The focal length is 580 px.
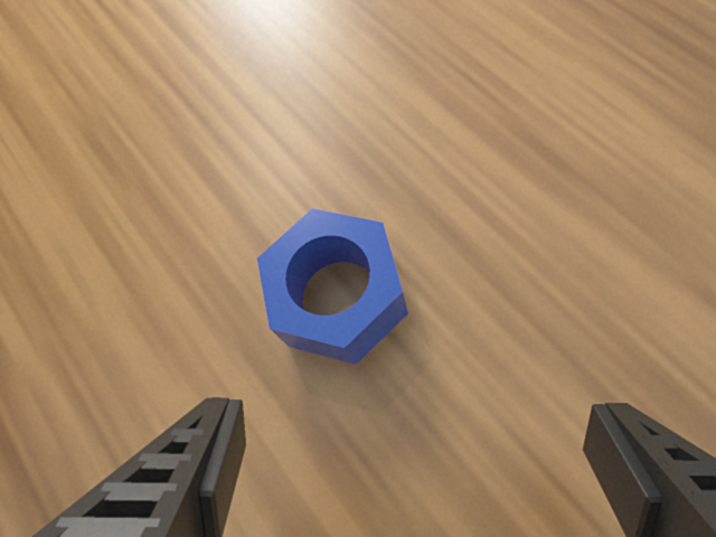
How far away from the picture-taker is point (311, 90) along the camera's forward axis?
0.18 m

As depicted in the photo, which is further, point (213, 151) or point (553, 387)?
point (213, 151)

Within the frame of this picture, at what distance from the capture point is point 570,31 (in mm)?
174

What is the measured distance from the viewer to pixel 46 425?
15.3cm

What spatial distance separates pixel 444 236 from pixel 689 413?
70 mm

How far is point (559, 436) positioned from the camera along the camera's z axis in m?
0.13

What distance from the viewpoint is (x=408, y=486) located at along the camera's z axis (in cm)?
13.3

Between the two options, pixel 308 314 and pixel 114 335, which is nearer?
pixel 308 314

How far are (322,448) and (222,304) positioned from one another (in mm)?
47

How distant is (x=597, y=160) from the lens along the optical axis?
157 mm

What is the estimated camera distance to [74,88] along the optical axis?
7.76 inches

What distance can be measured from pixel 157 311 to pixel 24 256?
49mm

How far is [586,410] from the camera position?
134mm

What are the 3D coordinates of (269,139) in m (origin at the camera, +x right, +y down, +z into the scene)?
(-0.027, -0.039, 0.176)

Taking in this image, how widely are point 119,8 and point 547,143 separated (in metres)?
0.16

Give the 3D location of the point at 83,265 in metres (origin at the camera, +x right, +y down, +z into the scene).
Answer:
(-0.080, -0.001, 0.170)

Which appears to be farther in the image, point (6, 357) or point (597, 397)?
point (6, 357)
